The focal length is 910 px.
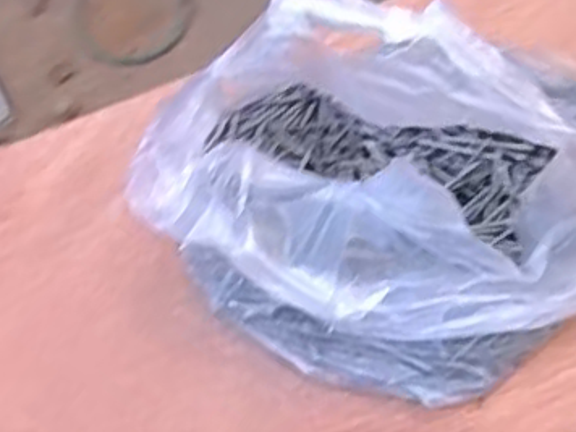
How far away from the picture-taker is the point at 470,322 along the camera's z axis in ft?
1.463

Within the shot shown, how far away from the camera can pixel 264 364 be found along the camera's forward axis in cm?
49.9

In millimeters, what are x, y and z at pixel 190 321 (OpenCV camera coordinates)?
(-55, 59, 518)

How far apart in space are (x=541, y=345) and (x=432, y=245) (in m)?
0.094

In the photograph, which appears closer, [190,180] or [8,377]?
[190,180]

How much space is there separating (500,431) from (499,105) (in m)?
0.192

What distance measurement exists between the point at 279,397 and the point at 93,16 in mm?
1380

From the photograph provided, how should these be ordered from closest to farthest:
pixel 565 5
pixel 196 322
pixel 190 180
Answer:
pixel 190 180 → pixel 196 322 → pixel 565 5

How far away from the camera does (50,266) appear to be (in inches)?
21.60

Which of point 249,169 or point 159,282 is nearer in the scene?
point 249,169

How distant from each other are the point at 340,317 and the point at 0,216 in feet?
0.790

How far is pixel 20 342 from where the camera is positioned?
53.1 centimetres

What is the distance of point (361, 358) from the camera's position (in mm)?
486

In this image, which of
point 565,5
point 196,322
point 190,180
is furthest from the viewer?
point 565,5

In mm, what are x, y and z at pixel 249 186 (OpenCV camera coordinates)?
(-19, -15, 461)

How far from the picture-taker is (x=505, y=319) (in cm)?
44.5

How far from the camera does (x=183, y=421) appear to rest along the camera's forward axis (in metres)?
0.498

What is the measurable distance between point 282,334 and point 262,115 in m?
0.140

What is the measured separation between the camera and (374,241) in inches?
17.83

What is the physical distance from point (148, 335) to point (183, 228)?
0.089 meters

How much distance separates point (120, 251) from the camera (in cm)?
54.3

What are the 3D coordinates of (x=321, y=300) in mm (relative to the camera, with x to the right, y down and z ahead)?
(17, 41, 447)
